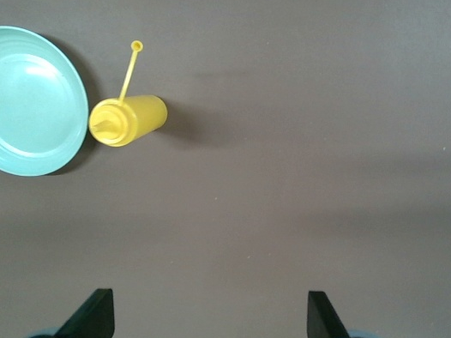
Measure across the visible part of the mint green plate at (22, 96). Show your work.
Actual size ≈ 19.7 cm
Edges: (23, 29), (23, 175)
Size in pixels = 175 - 29 = 146 px
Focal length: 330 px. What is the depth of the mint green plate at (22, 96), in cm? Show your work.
Depth = focal length · actual size / size in pixels = 330 · 19.7 / 146 = 44.5 cm
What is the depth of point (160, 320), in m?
0.557
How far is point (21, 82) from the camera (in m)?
0.456
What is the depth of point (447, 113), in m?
0.438
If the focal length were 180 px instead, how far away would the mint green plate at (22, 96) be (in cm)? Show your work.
Depth = focal length · actual size / size in pixels = 180 · 19.7 / 146 = 24.3 cm
